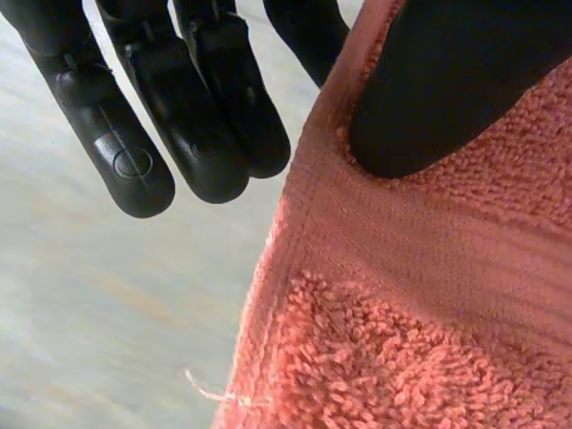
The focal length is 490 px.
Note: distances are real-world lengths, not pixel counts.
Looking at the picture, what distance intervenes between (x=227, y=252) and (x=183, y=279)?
5.6 centimetres

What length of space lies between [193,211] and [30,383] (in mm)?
268

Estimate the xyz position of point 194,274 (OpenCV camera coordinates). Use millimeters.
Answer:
(-98, 64, 525)

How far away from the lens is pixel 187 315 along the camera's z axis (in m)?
0.522

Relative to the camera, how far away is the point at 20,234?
0.555 m

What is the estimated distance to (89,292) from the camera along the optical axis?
1.770 feet

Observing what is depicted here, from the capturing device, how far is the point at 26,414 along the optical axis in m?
0.540

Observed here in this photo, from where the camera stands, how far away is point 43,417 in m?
0.538

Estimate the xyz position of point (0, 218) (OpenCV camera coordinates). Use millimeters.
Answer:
(-331, 4, 557)

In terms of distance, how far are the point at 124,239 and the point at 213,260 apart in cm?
10.5

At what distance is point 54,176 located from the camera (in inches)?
21.90

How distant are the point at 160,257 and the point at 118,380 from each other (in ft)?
0.464

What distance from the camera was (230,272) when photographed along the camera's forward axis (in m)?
0.519

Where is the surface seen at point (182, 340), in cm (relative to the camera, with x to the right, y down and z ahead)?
(-11.0, 13.4, 52.0)

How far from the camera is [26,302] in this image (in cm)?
55.0

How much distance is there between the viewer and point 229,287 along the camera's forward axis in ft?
1.699

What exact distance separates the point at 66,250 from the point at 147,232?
0.098 m

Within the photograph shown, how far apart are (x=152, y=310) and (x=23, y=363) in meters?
0.166
